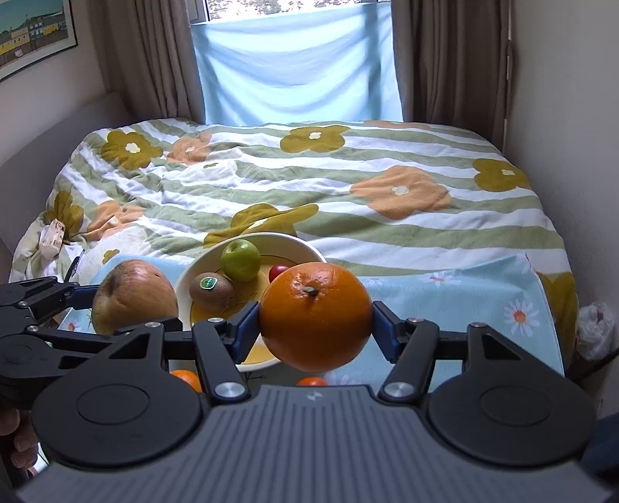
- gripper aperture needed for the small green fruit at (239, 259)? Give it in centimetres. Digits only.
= 5.1
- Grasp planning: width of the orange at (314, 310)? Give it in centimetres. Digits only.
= 4.9
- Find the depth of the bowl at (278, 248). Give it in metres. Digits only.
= 0.388
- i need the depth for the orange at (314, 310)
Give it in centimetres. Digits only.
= 11.4
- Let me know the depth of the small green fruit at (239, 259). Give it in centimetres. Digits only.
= 34.0
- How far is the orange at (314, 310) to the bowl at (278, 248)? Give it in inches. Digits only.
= 10.9
